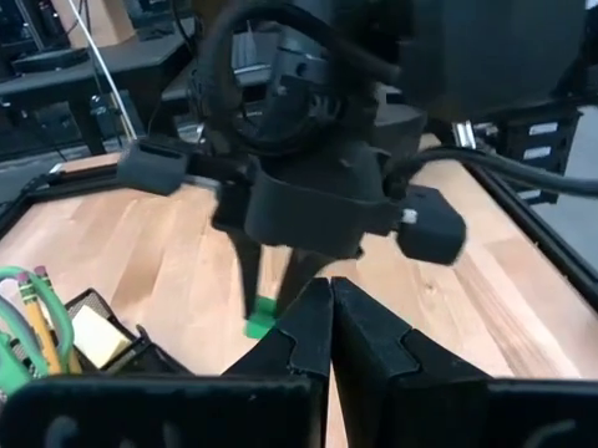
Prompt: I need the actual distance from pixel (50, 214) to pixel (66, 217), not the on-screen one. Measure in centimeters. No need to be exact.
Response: Approximately 4 cm.

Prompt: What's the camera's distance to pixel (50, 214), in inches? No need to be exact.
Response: Approximately 27 in.

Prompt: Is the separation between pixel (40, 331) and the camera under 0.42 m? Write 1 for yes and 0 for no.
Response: 1

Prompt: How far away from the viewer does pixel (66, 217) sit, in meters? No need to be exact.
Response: Approximately 0.66 m.

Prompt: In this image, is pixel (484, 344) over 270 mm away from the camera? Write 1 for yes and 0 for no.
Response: 1

